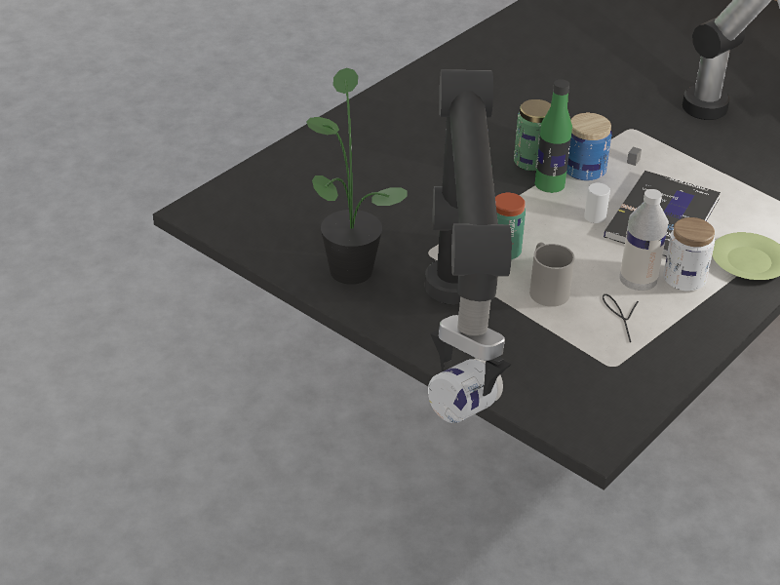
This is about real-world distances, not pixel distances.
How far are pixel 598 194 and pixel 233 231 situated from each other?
2.272 ft

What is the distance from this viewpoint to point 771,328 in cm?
373.5

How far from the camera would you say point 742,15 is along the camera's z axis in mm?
2810

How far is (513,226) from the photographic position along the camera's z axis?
8.332ft

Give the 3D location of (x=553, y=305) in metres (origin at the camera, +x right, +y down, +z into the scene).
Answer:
(0.291, 0.023, 2.494)

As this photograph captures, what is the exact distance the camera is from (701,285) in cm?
253.3

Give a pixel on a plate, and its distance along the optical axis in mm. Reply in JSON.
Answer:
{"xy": [748, 255], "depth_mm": 2617}

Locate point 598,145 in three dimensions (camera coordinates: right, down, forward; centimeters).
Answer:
(40.8, -28.7, 274.5)

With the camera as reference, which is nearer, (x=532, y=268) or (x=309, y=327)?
(x=532, y=268)

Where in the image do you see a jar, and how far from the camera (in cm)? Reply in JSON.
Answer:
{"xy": [461, 391], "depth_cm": 210.3}

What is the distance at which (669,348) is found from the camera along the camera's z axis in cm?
241.6

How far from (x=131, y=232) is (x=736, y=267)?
6.467 ft

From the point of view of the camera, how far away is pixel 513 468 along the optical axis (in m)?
3.316

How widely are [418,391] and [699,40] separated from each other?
3.724 feet

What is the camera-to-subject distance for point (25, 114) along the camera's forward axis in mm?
4460

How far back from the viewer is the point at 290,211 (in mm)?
2700

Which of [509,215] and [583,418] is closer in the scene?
[583,418]

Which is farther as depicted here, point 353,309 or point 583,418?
point 353,309

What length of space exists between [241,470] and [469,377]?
129.2 cm
